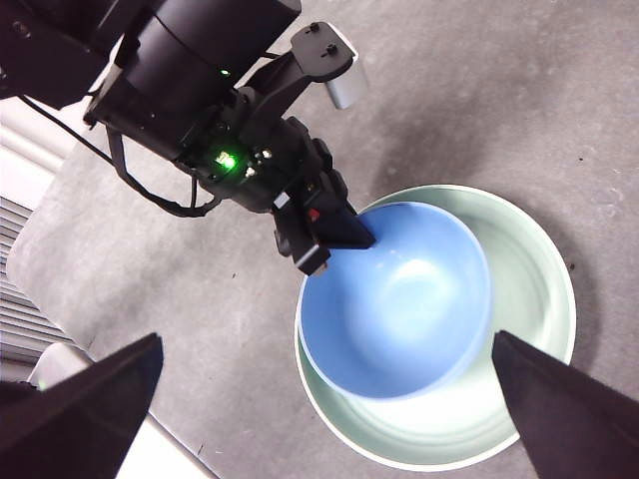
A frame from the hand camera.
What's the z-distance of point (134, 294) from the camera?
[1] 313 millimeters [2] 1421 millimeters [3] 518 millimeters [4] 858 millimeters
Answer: 3
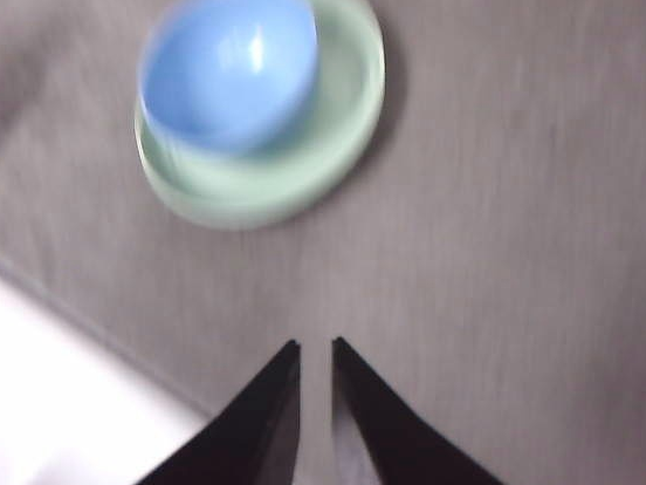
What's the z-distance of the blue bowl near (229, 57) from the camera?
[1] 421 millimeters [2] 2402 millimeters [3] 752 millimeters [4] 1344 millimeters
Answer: 1
